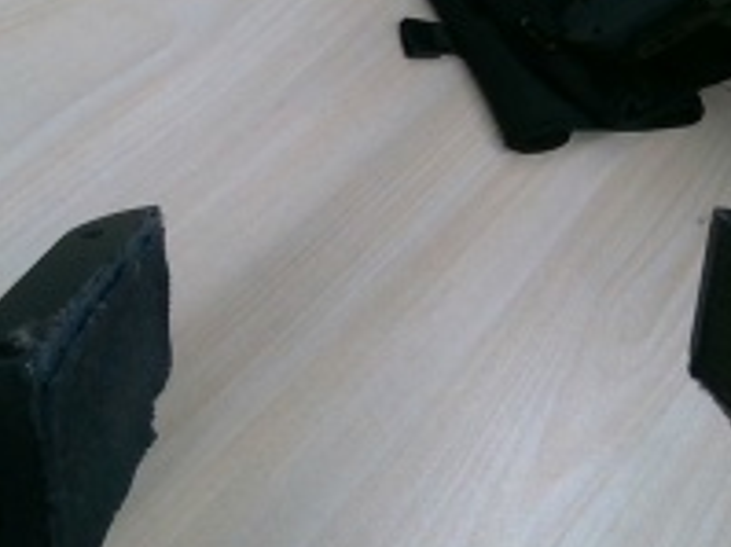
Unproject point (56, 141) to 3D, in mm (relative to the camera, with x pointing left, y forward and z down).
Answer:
(81, 207, -35)

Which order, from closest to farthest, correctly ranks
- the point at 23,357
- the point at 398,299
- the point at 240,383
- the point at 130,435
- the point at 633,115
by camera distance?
1. the point at 23,357
2. the point at 130,435
3. the point at 240,383
4. the point at 398,299
5. the point at 633,115

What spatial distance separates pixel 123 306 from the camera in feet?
0.275

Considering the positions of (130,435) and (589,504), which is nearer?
(130,435)

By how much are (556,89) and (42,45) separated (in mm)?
156

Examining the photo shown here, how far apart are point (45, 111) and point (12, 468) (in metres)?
0.161

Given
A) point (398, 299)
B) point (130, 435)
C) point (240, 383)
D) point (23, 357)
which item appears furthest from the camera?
point (398, 299)

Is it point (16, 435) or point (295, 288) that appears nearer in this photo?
point (16, 435)

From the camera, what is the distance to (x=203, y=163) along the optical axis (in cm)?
21.8

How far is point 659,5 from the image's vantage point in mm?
236

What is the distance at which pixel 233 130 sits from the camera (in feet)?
0.737

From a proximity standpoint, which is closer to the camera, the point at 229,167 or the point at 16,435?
the point at 16,435

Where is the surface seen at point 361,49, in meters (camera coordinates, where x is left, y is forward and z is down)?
(0.001, 0.249, -0.072)

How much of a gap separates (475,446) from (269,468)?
0.056m

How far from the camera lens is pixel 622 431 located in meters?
0.232

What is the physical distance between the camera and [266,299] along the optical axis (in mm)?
211

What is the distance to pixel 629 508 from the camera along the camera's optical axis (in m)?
0.225

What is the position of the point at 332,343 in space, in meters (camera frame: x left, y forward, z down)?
(0.009, 0.213, 0.018)

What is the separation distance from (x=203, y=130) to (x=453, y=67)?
8.7 cm

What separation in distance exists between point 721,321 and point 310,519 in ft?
0.414

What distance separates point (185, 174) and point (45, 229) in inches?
1.53

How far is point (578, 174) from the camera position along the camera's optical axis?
0.260 meters

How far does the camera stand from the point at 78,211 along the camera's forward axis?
0.664ft
